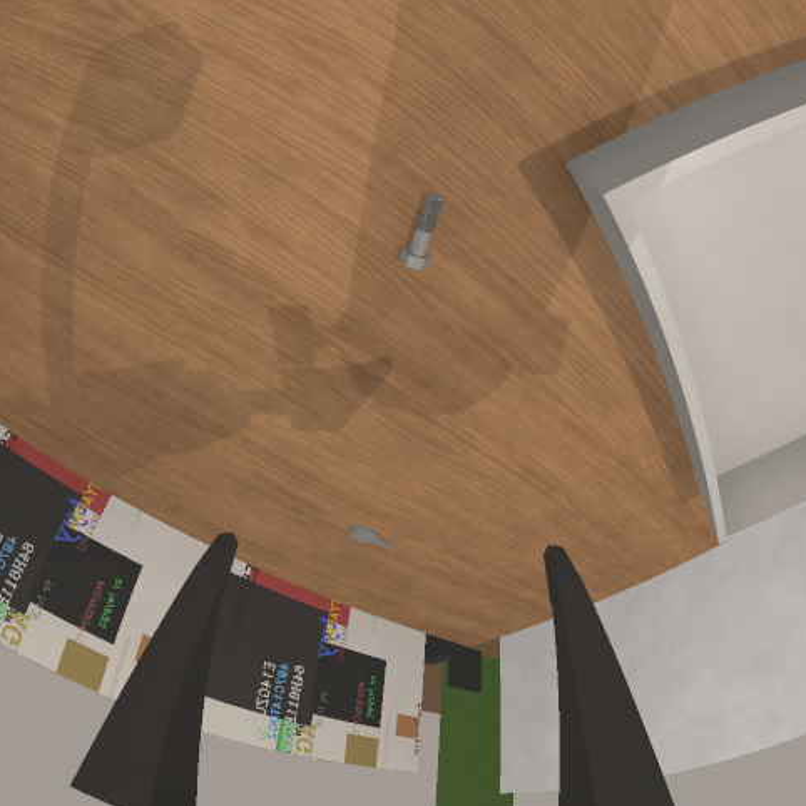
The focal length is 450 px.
Moving straight along its axis, the tool tip reaches the level of the bolt located at (422, 234) after 13 cm.
The separation between the fingertips and the key located at (367, 535) measures 26 cm.
Pixel (251, 430) lies ahead of the gripper tips, along the gripper axis, by 15 cm.
Projected onto the approach axis, the distance from the fingertips to pixel (288, 146) comes to 14 cm.
The gripper's remaining advance to be level with pixel (260, 139) is 14 cm.
Measured left/right from the fingertips, pixel (260, 139) sits 7 cm left.
